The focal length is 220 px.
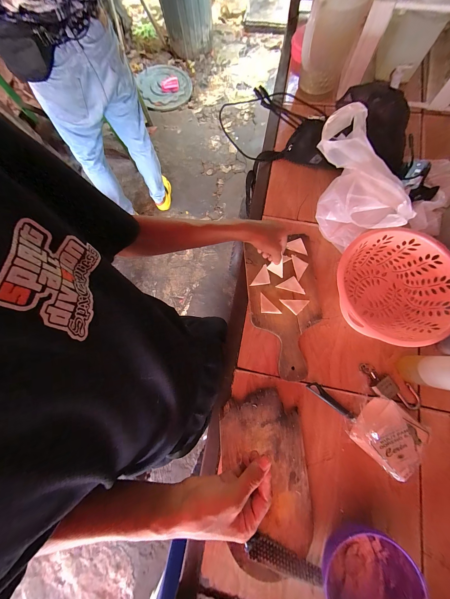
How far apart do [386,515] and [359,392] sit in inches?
8.46

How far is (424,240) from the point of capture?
0.465 metres

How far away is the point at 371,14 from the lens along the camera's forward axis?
0.491m

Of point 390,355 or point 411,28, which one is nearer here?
point 390,355

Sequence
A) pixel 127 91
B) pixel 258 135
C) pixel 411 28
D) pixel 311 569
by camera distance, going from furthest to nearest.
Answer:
pixel 258 135, pixel 127 91, pixel 411 28, pixel 311 569

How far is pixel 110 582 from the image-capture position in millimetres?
1183

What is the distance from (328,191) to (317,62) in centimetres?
42.0

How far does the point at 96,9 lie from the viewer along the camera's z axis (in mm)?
722

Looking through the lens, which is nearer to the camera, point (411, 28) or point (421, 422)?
point (421, 422)

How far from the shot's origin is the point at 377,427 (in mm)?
411

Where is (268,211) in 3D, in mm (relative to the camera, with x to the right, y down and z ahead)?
(118, -241, 594)

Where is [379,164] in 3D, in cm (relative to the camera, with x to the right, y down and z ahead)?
(29.0, -25.3, 40.8)

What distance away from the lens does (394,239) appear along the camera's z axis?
0.485m

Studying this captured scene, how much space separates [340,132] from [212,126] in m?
1.801

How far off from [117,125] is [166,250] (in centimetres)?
109.4

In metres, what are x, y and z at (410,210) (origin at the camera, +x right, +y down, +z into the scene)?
(0.333, -0.160, 0.391)

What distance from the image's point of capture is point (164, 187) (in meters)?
1.501

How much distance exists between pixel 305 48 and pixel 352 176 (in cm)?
43.0

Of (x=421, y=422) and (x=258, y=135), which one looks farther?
(x=258, y=135)

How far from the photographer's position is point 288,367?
47.6 cm

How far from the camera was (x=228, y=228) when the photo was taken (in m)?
0.387

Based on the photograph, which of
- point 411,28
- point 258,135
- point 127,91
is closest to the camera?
point 411,28

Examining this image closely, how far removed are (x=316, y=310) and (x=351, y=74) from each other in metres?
0.671
